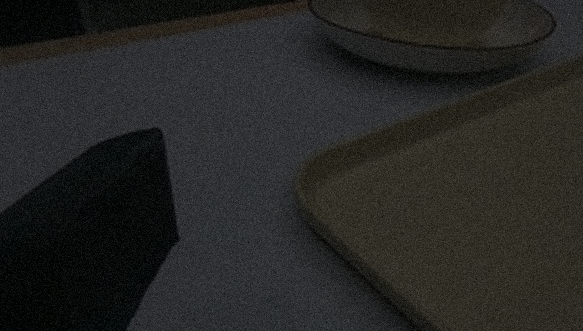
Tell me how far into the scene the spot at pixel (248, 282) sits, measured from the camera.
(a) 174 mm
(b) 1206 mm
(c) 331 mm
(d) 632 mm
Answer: (a)
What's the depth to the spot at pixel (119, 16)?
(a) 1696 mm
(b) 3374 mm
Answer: (a)
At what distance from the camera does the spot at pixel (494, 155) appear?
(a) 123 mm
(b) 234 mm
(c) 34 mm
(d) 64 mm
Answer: (b)
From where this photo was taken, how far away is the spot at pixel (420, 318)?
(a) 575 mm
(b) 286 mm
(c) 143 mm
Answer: (c)
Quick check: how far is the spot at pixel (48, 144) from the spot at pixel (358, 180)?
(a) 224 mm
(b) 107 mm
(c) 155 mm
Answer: (c)
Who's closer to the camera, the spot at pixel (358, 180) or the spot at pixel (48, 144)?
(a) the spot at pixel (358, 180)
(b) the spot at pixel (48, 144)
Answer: (a)
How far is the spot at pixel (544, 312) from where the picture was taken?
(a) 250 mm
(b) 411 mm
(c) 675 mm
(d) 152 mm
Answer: (d)
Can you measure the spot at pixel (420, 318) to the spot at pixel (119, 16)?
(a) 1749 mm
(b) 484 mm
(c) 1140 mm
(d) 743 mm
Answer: (a)
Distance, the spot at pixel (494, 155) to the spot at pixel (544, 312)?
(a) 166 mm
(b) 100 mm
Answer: (b)
